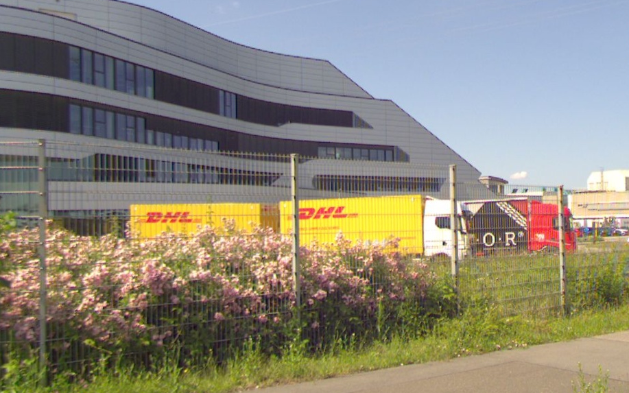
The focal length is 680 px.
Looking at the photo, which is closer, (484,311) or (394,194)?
(484,311)

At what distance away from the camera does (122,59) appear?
6187 centimetres

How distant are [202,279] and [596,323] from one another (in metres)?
5.49

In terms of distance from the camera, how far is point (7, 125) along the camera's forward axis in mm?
53363

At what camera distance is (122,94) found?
61.2 metres

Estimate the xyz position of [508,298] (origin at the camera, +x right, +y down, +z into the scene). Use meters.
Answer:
(2.88, 1.46, 9.80)

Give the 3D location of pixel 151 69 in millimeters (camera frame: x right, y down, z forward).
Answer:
(-14620, -11122, 64986)

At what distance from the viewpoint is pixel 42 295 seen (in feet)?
21.0

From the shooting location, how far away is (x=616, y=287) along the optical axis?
437 inches

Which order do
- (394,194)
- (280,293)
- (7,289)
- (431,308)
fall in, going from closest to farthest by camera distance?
(7,289) → (280,293) → (431,308) → (394,194)

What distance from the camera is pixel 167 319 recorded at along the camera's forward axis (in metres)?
6.66

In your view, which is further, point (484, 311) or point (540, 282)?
point (540, 282)

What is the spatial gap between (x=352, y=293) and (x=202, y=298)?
6.30ft

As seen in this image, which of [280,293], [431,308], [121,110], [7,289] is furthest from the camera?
[121,110]

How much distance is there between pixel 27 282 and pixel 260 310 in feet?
7.20

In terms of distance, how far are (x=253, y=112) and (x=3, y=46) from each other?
100 feet

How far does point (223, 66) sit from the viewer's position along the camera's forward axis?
78712mm

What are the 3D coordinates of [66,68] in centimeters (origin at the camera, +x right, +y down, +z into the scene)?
(-1890, -952, 5618)

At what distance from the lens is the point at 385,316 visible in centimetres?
827

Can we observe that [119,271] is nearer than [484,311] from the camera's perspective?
Yes

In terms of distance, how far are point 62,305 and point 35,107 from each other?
52164mm

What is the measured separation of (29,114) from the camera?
54226 mm

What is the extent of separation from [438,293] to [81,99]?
53472 millimetres
